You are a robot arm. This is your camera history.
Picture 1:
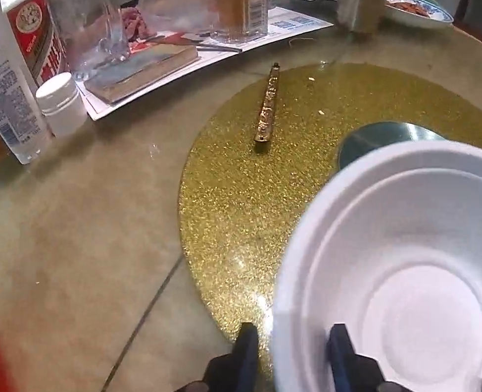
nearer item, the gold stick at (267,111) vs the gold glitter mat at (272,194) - the gold glitter mat
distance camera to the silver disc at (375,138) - 0.207 m
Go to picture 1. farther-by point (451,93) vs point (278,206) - 0.077 m
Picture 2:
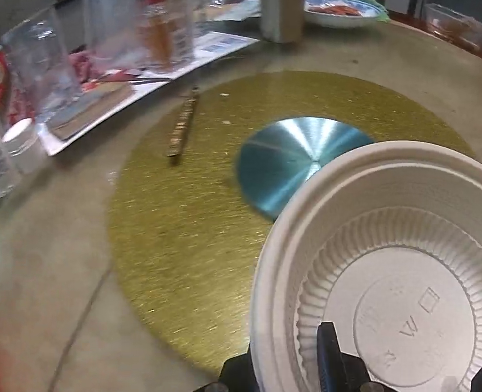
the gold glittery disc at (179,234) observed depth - 0.204 m
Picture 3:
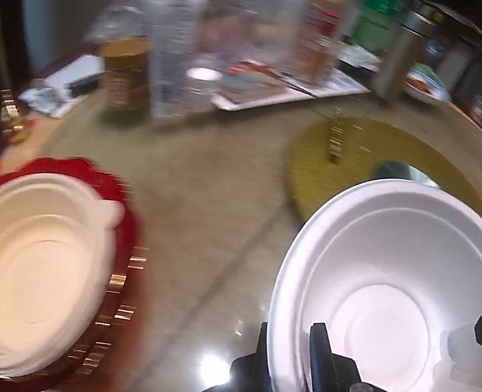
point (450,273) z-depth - 0.122 m
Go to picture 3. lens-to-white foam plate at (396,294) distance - 0.130 m
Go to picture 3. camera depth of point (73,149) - 0.353 m
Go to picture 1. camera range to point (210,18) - 0.312 m
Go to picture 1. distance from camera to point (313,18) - 0.366 m
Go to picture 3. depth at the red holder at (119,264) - 0.173 m
